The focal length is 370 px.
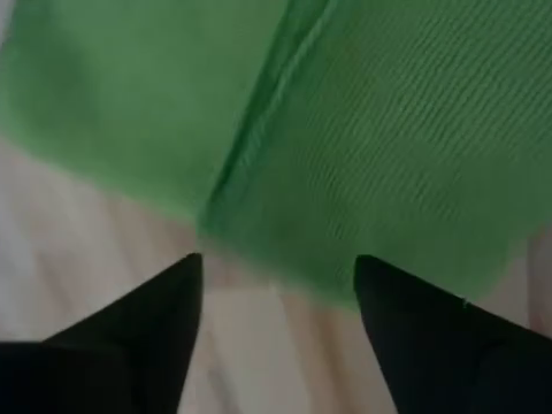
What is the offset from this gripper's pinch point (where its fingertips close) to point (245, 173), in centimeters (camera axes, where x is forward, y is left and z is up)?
(2.2, 1.4, 3.2)

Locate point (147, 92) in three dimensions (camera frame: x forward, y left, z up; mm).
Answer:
(131, 46, 41)

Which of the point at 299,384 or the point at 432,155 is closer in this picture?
the point at 432,155

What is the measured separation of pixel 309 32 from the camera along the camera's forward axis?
11.1cm

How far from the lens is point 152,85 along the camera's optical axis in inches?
5.11

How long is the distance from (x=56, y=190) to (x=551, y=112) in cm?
18.9

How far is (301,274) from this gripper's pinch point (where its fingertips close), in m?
0.034

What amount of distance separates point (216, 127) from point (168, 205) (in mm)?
39

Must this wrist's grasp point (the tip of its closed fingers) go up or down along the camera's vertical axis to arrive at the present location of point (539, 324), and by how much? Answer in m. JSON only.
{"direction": "down", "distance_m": 0.022}

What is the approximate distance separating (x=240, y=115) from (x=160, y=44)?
0.119ft

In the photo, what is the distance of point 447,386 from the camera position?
0.068 meters

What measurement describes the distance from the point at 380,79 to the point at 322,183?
0.120 feet

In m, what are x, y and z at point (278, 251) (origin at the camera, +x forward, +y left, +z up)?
(0.141, -0.001, -0.017)

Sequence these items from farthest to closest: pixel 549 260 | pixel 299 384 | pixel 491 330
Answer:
pixel 299 384 → pixel 549 260 → pixel 491 330

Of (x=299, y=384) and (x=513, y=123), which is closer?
(x=513, y=123)

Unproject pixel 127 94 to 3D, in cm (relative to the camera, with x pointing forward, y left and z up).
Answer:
(13.5, 5.5, 4.1)

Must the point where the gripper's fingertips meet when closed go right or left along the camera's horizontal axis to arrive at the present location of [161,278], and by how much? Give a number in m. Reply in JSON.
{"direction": "left", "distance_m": 0.030}

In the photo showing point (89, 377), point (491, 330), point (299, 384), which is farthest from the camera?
point (299, 384)

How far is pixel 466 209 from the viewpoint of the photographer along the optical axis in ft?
0.391

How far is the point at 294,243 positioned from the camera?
13.8 centimetres

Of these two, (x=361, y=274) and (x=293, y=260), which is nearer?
(x=361, y=274)

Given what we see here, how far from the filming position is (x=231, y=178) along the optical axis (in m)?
0.134

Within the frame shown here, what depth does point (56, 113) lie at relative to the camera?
0.146 m

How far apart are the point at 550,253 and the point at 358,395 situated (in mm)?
97

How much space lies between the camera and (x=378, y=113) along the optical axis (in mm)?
115

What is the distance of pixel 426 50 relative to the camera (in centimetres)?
10.6

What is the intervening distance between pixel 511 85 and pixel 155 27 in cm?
10.9
